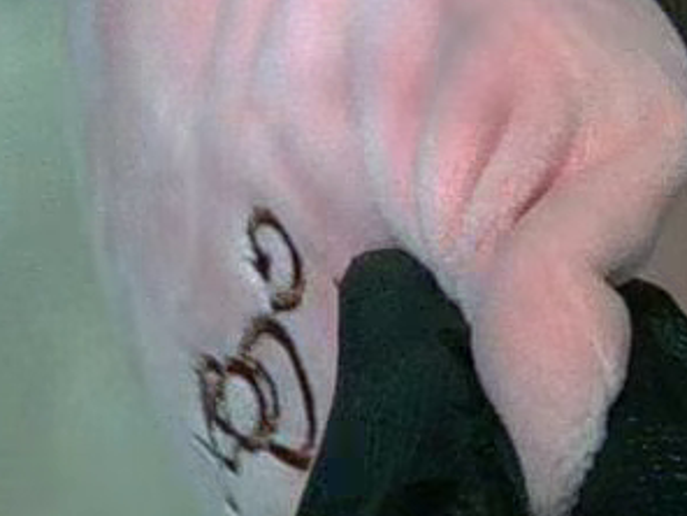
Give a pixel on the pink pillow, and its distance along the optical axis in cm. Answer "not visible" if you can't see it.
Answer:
<367, 75>, 10 cm
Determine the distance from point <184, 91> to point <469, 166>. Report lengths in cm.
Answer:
6 cm
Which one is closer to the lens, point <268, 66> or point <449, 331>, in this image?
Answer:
point <449, 331>
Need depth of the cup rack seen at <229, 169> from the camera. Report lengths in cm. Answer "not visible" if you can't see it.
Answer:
not visible
